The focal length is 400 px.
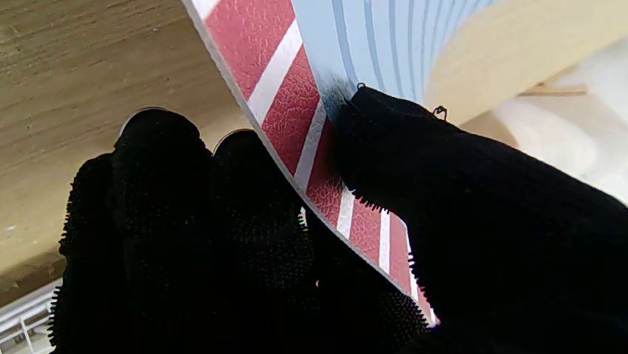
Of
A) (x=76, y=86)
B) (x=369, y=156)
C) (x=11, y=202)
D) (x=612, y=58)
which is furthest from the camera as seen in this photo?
(x=612, y=58)

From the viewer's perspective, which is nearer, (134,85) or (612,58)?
(134,85)

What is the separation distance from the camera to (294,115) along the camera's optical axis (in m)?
0.092

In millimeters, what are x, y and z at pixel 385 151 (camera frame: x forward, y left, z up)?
(88, -16, 6)

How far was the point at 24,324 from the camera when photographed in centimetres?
20.4

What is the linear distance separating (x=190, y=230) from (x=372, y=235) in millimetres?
54

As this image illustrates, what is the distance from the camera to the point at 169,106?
0.517 feet

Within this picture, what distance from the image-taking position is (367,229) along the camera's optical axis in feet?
0.387

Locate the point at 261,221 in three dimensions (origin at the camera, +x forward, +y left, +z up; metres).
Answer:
(0.087, 0.011, -0.009)

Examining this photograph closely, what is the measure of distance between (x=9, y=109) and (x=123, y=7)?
1.86 inches

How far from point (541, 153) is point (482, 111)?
0.331ft

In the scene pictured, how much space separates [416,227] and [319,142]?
0.034 m

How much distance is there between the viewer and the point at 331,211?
104 mm

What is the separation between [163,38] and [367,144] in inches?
2.97

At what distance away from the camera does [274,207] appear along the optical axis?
89mm

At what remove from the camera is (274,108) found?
0.280 ft

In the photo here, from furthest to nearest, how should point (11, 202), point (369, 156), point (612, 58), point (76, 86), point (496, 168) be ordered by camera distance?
point (612, 58), point (11, 202), point (76, 86), point (369, 156), point (496, 168)

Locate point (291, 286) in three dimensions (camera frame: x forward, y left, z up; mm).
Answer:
(87, 5, -23)

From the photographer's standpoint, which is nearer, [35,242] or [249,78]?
[249,78]

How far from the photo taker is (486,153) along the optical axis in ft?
0.239

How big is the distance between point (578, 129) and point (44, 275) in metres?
0.625

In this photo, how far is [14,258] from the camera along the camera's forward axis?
0.663 feet

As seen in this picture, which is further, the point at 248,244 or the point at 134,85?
the point at 134,85
